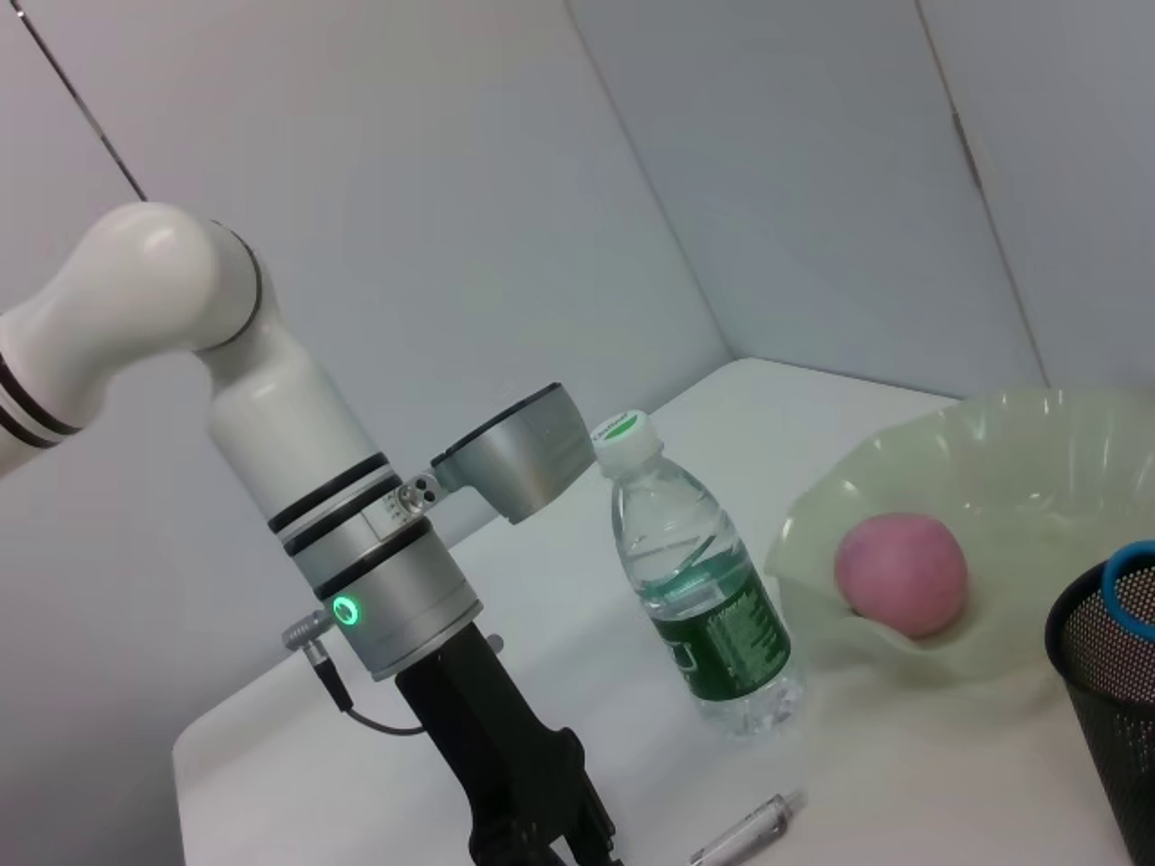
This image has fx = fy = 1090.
<question>Length of the bottle (longest side) in centimetres? A rough figure will do. Reply in plain English.</question>
<answer>Somewhere around 18 cm.</answer>
<question>Tell me how wide the bottle is. I need it in centimetres. A rough figure will do. Reply in plain English.</question>
<answer>That'd be about 6 cm.</answer>
<question>How far does the bottle lie from the point of view of this shot in centimetres? A rough figure will do. Reply in plain English.</question>
<answer>Maybe 53 cm.</answer>
<question>How much distance lies between the bottle at (704, 605) and the pink peach at (899, 571), point to point in centimetres? A rough figure will do. Reply in plain English.</question>
<answer>I'd say 10 cm.</answer>
